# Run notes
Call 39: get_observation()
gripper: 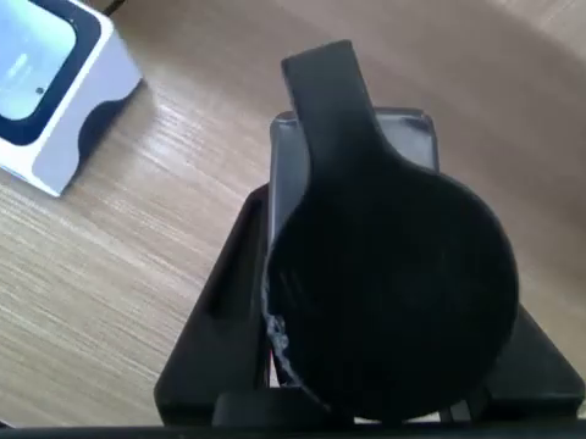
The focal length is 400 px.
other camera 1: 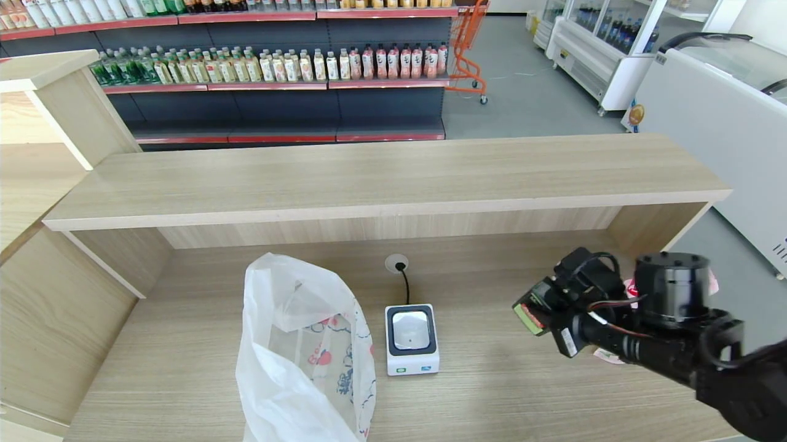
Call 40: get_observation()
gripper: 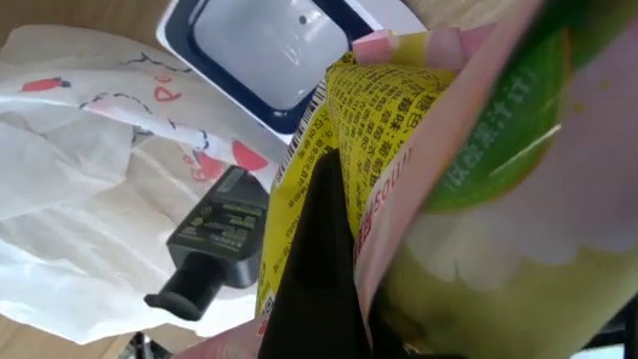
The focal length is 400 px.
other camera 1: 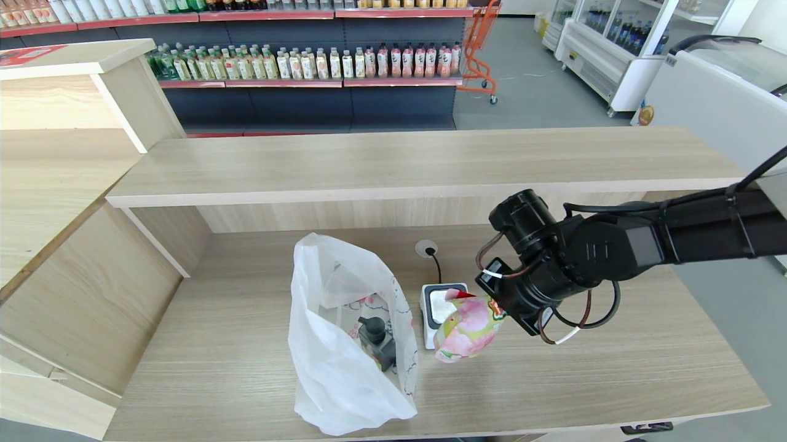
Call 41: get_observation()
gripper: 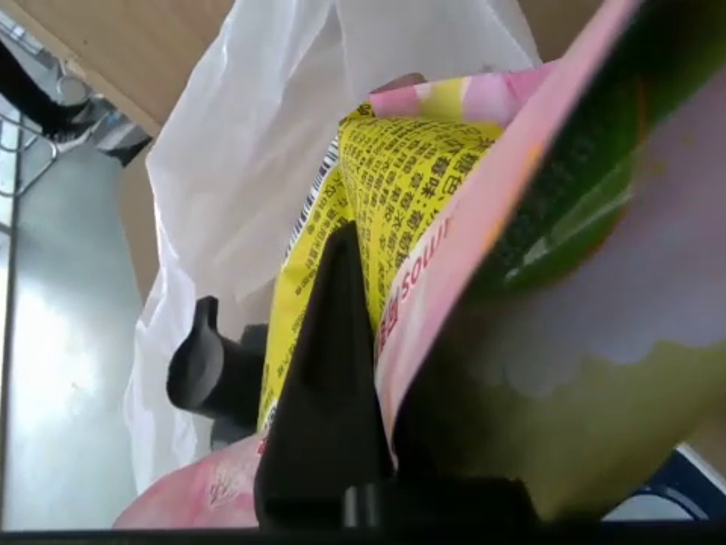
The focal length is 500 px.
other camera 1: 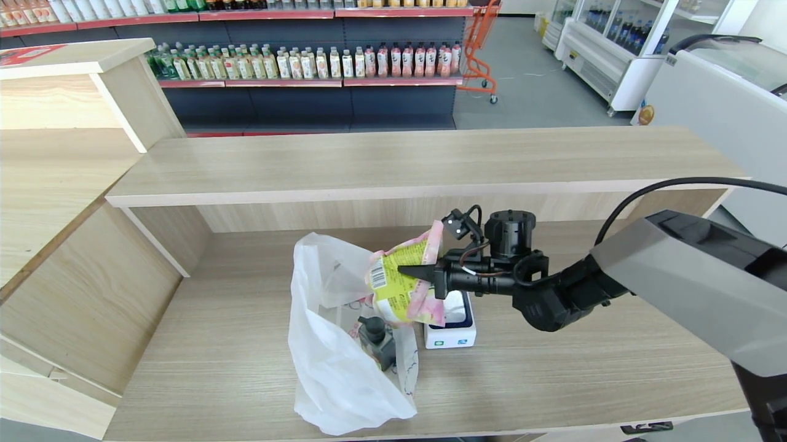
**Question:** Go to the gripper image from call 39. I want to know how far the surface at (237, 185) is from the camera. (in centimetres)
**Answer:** I'd estimate 29.6 cm.

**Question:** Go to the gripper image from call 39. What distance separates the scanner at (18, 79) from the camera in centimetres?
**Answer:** It's roughly 22.9 cm from the lens.

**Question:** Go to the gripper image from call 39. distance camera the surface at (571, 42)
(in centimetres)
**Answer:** The surface at (571, 42) sits about 35.3 cm away.

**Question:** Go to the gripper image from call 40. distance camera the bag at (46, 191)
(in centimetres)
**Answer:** Estimated at 34.4 cm.

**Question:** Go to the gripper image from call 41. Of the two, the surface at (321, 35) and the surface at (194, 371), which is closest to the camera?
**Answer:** The surface at (194, 371), it seems.

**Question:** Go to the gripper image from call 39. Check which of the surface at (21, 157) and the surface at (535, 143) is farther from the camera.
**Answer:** The more distant is the surface at (535, 143).

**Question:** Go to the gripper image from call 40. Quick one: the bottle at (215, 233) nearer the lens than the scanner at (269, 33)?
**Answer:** no

